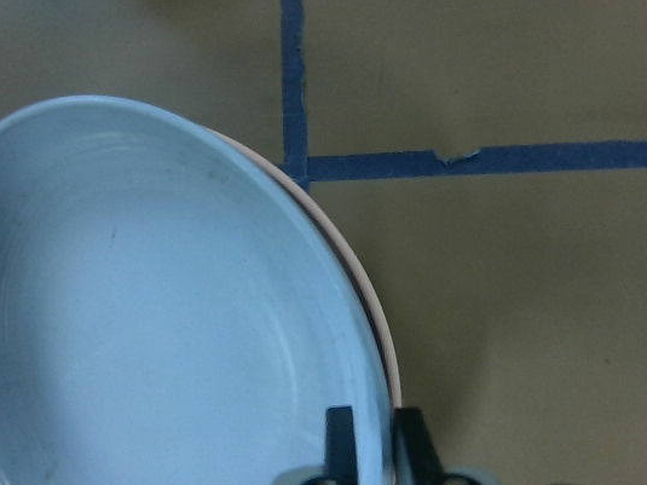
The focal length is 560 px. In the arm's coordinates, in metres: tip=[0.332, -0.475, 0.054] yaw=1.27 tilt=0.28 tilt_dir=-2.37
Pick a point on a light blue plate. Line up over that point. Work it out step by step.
Light blue plate: pixel (154, 325)
Going straight down, the gripper lands at: (377, 439)
Error right in the picture ≈ -0.079 m
Error up in the picture ≈ 0.032 m
Picture right, in the arm's axes = (cos(yaw), sin(yaw)) = (cos(1.27), sin(1.27)) = (0.296, 0.955)
Picture up, in the arm's axes = (-sin(yaw), cos(yaw)) = (-0.955, 0.296)
Move = error right × picture right + error up × picture up = -0.079 × (0.296, 0.955) + 0.032 × (-0.955, 0.296) = (-0.054, -0.066) m
New position = tip + move = (0.332, -0.475) + (-0.054, -0.066) = (0.278, -0.541) m
Length of the move = √((-0.054)² + (-0.066)²) = 0.085 m
Lined up to begin with (within 0.02 m)? 0.085 ≥ 0.02, so no
